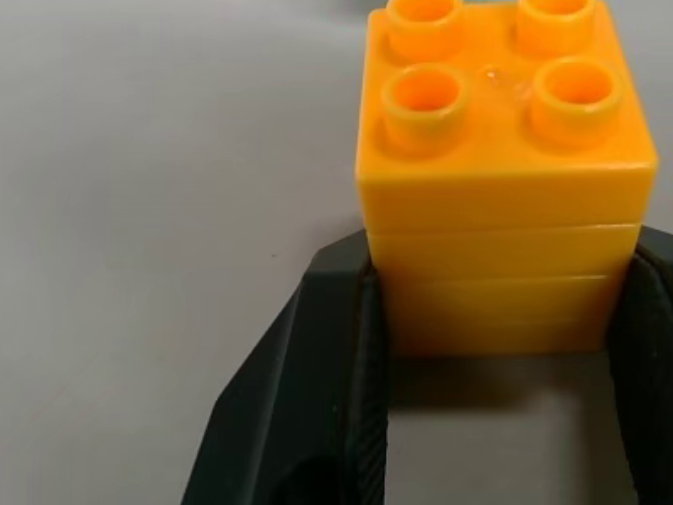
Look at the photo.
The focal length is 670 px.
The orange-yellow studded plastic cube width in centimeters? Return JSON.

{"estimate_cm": 3.3}

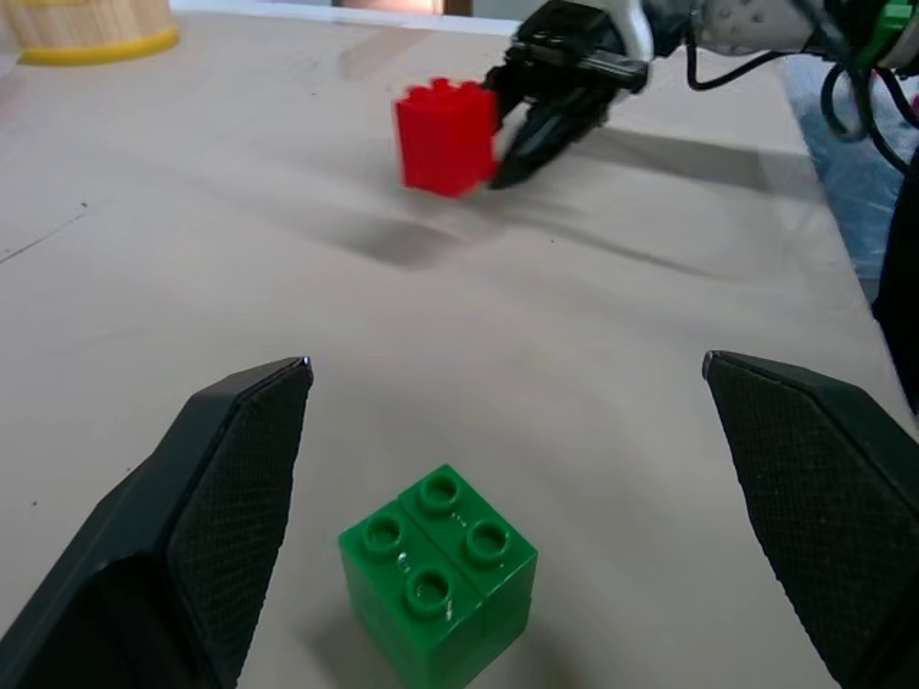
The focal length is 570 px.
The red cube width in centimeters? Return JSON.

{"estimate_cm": 4.4}

